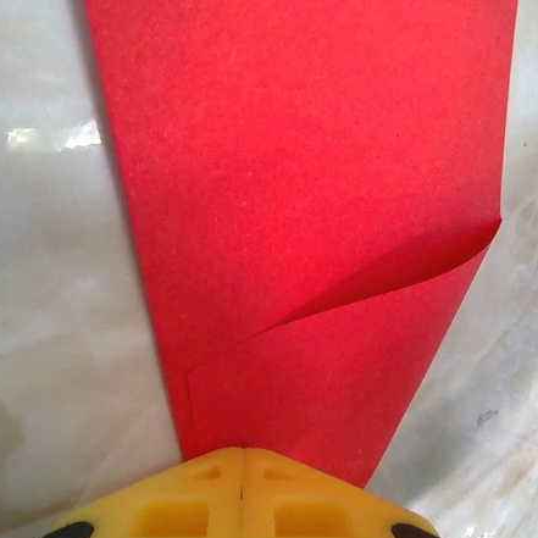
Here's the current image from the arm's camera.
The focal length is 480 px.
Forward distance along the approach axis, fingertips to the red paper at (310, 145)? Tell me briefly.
Close to 1.4 centimetres.
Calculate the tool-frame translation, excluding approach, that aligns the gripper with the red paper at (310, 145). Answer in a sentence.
Move the gripper 1.1 centimetres to the right and 5.9 centimetres up.
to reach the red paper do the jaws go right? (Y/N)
Y
